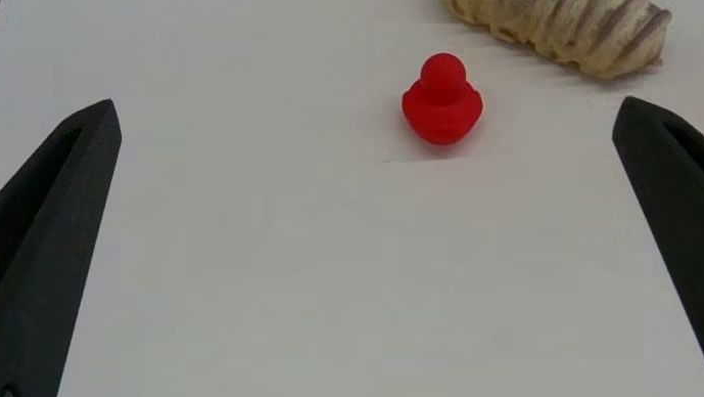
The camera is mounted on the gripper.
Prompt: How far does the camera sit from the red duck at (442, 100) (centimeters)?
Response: The camera sees the red duck at (442, 100) at a depth of 37.8 centimeters.

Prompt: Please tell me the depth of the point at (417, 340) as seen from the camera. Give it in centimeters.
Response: In camera coordinates, the point at (417, 340) has a depth of 33.6 centimeters.

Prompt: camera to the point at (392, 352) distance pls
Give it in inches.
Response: From the viewpoint of this photo, the point at (392, 352) is 13.2 inches away.

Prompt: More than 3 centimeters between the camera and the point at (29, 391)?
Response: yes

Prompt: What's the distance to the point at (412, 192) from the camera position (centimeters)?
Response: From the viewpoint of this photo, the point at (412, 192) is 37.8 centimeters away.

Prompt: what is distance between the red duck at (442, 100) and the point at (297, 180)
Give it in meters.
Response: In the real scene, the red duck at (442, 100) and the point at (297, 180) are separated by 0.096 meters, point to point.

